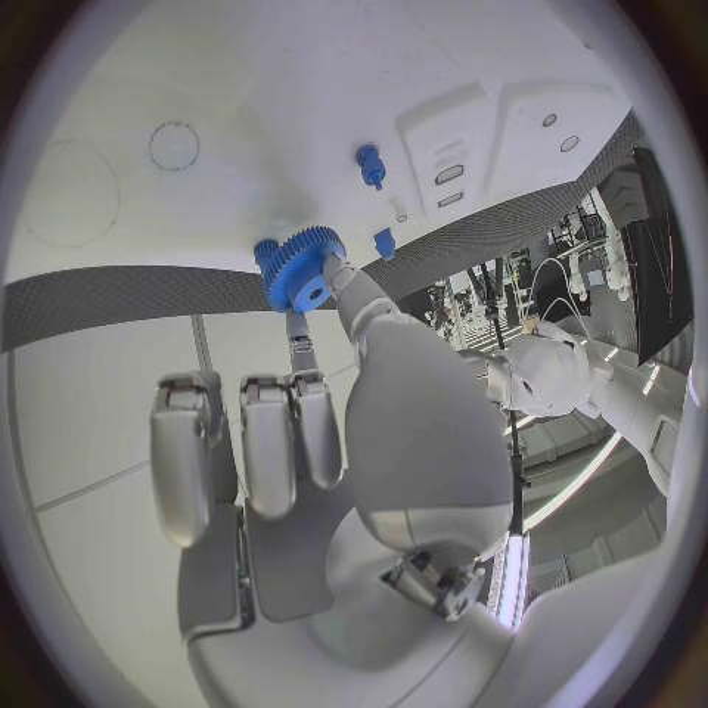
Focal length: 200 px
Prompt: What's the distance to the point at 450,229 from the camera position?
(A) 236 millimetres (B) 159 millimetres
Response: (A)

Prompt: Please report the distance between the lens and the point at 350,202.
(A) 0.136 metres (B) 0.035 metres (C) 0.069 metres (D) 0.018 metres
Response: (A)

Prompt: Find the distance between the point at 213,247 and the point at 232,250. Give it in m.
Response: 0.017 metres.

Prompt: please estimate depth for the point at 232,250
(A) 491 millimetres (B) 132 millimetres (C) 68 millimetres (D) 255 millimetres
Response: (B)

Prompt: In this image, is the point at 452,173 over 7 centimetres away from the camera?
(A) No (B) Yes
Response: (B)

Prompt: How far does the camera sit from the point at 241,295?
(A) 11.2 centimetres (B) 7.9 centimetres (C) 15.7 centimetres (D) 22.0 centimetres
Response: (D)

